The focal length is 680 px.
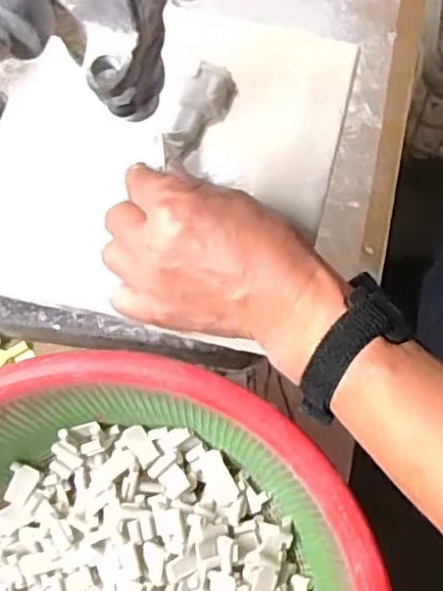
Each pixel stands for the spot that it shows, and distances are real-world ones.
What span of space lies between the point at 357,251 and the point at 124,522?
0.349m

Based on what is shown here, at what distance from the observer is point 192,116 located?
44.7 centimetres

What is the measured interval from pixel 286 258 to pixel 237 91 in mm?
157

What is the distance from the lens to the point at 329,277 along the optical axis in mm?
350

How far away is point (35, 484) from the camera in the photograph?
620 millimetres

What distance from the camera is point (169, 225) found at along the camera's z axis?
355 millimetres

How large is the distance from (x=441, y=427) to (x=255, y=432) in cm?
21.9

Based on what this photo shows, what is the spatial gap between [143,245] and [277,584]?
0.355 m

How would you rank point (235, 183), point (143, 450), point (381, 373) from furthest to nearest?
point (143, 450), point (235, 183), point (381, 373)

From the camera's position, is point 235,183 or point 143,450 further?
point 143,450

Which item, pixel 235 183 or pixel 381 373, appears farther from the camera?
pixel 235 183

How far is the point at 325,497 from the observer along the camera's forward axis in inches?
18.99

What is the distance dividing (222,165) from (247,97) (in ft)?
0.169

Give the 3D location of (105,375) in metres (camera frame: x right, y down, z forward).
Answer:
(-0.087, 0.062, 0.520)

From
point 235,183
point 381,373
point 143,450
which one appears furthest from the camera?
point 143,450

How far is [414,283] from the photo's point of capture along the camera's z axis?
1228 millimetres

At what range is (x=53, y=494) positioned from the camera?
0.626m

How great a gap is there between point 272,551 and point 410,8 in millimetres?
601

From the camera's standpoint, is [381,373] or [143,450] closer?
[381,373]

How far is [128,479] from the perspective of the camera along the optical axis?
605 mm

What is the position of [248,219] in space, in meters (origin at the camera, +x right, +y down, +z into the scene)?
(0.015, -0.038, 0.359)

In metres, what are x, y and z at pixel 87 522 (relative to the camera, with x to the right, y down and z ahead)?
(-0.119, 0.204, 0.597)

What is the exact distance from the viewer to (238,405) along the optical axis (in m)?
0.506
